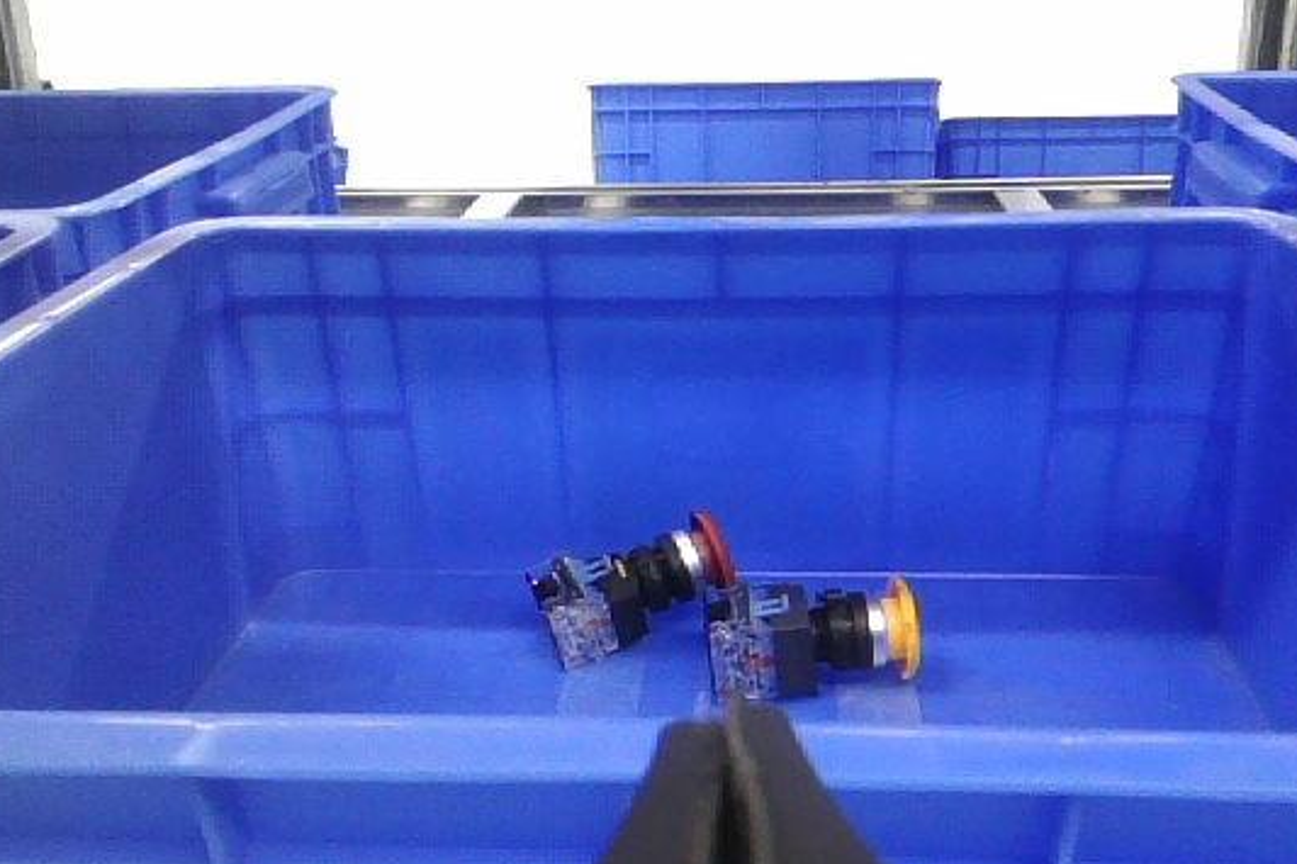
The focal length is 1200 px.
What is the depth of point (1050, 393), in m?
0.486
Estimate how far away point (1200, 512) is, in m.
0.497
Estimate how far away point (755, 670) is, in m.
0.452
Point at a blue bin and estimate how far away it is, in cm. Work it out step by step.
Pixel: (740, 132)
Endpoints: (595, 135), (936, 128)
Size in pixels = √((936 - 595)² + (135 - 128)²) = 341 px
Real size ≈ 41.9 cm
Depth = focal length · real size / size in pixels = 1200 · 41.9 / 341 = 147.4 cm
